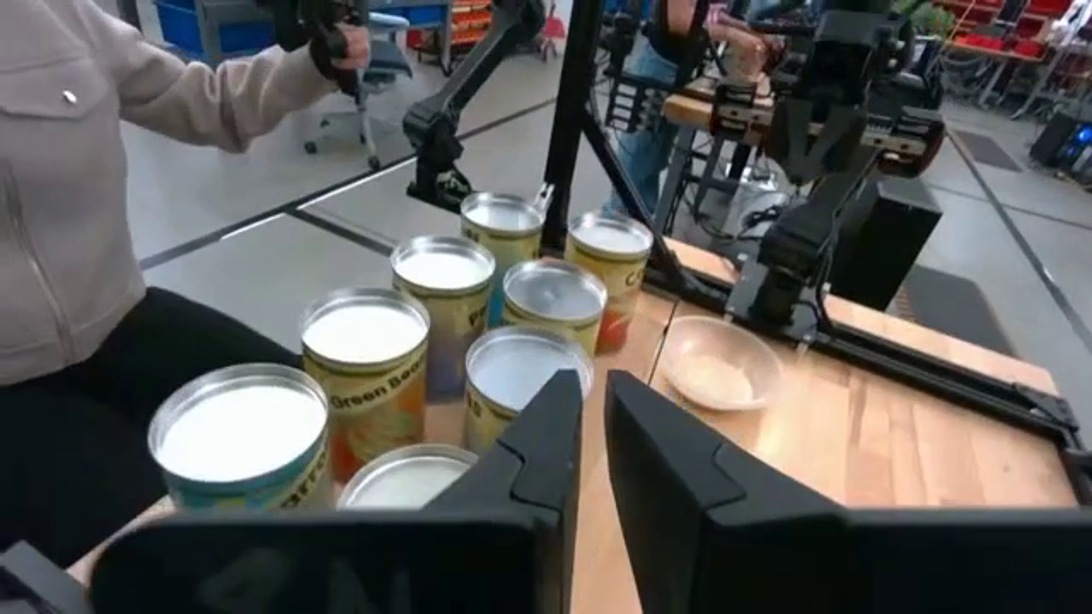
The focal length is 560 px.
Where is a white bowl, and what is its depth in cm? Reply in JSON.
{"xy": [722, 365], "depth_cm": 69.7}
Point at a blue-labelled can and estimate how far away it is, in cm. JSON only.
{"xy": [236, 434], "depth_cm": 22.5}
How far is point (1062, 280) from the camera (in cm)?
329.3
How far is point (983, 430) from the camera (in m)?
0.69
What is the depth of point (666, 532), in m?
0.07
